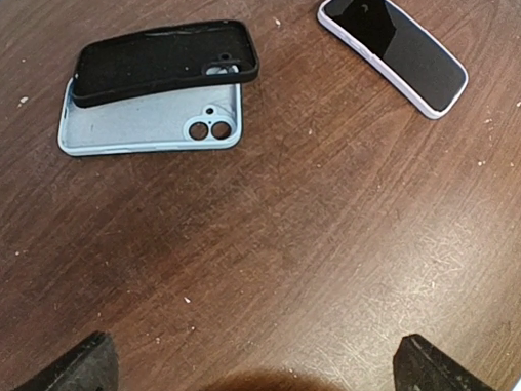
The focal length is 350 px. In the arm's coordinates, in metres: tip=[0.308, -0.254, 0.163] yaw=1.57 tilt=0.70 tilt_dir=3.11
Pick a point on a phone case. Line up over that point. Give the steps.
Phone case: at (158, 61)
Spot straight below the gripper: (251, 309)
Offset right in the picture ≈ -0.077 m
Offset up in the picture ≈ 0.191 m
Picture right, in the arm's axes = (cos(yaw), sin(yaw)) = (cos(1.57), sin(1.57)) = (0.001, 1.000)
Picture up, in the arm's axes = (-sin(yaw), cos(yaw)) = (-1.000, 0.001)
Move = offset right × picture right + offset up × picture up = -0.077 × (0.001, 1.000) + 0.191 × (-1.000, 0.001) = (-0.191, -0.077) m
Goal = tip + move = (0.308, -0.254) + (-0.191, -0.077) = (0.117, -0.331) m
Length of the move = √((-0.191)² + (-0.077)²) = 0.206 m
Lined up before moving (within 0.02 m)? 0.206 ≥ 0.02, so no
